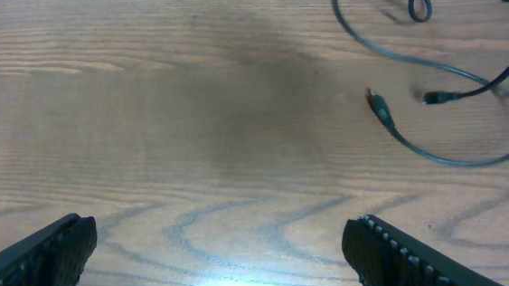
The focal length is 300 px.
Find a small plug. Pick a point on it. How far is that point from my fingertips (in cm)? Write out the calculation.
Where the fingertips would meet: at (218, 232), depth ≈ 9.5 cm
Small plug: at (435, 97), depth ≈ 36.6 cm
Forward = object depth − fingertip depth = 36.6 − 9.5 = 27.1 cm
Right of the fingertips ≈ 26.9 cm
Down from the fingertips ≈ -7.3 cm
Straight-line distance = √(forward² + right² + down²) = √(27.1² + 26.9² + (-7.3)²) = 38.9 cm
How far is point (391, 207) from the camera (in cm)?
33.4
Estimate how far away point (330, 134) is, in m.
0.364
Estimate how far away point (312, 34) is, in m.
0.407
